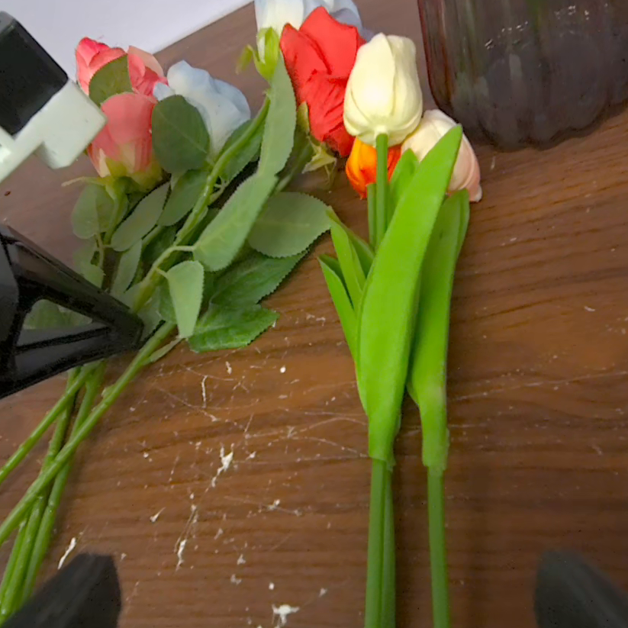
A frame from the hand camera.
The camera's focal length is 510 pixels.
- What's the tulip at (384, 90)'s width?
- 31 millimetres.
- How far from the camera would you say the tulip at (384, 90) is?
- 219 millimetres.
